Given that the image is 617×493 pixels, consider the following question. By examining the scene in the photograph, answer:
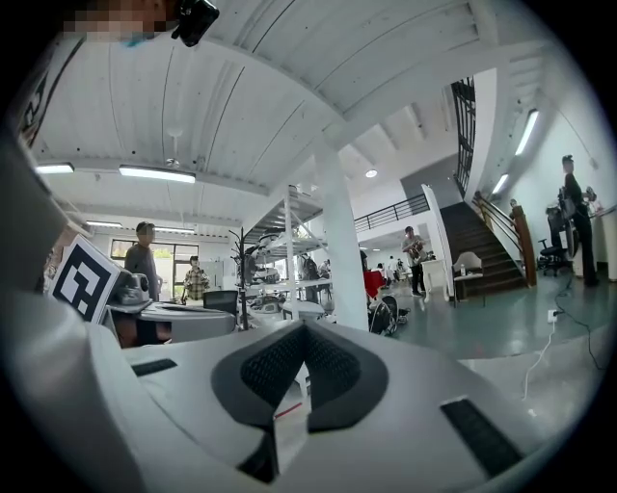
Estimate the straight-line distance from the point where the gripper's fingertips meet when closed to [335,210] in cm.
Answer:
134.6

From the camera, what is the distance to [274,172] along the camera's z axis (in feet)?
7.10

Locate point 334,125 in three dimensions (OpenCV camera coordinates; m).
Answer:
(0.307, -1.384, 1.369)

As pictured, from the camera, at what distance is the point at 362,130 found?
1273mm

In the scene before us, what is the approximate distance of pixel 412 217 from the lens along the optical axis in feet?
15.73

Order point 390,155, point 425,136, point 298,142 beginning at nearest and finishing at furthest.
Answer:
point 298,142 → point 425,136 → point 390,155

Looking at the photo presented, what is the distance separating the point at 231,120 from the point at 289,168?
3.297ft

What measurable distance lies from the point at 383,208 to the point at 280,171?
5.08 meters

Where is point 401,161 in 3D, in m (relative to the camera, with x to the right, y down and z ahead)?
(3.869, -3.507, 4.859)

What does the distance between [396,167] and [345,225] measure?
5.91m

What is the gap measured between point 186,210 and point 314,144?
312.6 centimetres

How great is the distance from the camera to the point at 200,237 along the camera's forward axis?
14.289 ft

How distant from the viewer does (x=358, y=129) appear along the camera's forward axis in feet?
4.16

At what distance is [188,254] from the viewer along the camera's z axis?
422.7cm

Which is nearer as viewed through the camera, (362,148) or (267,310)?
(267,310)

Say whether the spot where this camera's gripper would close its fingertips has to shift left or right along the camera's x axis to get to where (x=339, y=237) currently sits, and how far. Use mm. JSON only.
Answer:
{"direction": "right", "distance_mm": 308}

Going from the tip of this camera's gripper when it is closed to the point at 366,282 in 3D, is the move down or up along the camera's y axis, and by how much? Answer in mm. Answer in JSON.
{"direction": "down", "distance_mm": 597}

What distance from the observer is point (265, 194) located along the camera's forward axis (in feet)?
8.04

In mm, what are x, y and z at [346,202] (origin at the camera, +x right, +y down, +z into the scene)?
(398, -445, 1410)

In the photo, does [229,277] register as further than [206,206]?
Yes

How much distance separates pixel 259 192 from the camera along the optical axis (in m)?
2.39

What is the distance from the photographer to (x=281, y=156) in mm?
1839

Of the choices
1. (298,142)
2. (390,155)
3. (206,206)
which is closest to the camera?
(298,142)

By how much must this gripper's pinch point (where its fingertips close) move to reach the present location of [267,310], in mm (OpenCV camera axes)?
(-475, 728, 1555)

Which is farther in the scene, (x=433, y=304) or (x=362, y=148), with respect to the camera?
(x=362, y=148)

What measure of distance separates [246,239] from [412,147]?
268.59 inches

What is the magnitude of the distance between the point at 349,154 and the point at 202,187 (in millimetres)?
5102
